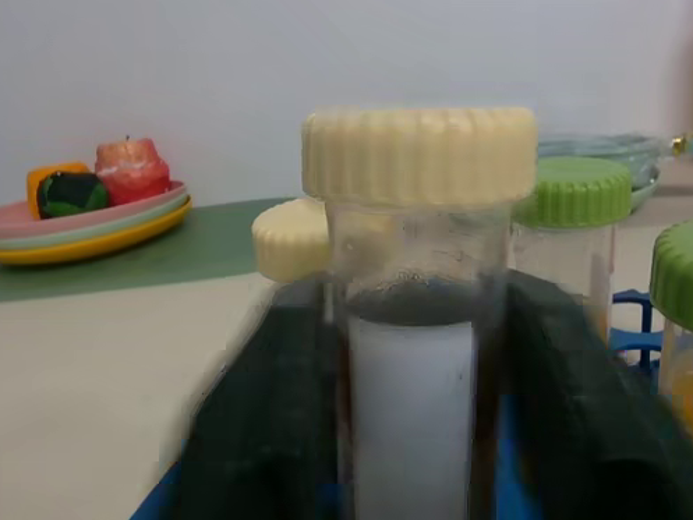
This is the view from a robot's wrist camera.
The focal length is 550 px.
- How far apart, point to point, are the point at (545,368) and the point at (467,453)? Give it in inches.
- 0.8 in.
- Based on this photo, what's the distance between the point at (261,250) and the point at (417,222)?
Options: 2.4 in | 4.1 in
- 2.4 in
- what's the gap in depth from the point at (434,156) to the point at (688,110)
Options: 10.6 in | 19.5 in
- 19.5 in
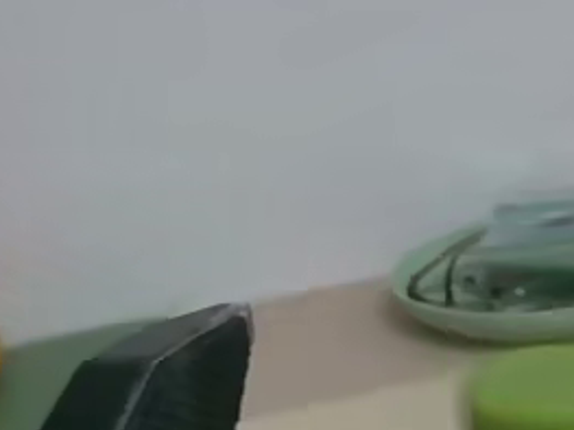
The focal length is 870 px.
- How far apart, point to point, are the point at (169,404) and the point at (110,424)? Give it in inches.
- 0.4 in.
- Based on this photo, what's the distance between the point at (221,287) and the point at (36,328)?
Options: 4.9 in | 2.3 in
- 4.9 in
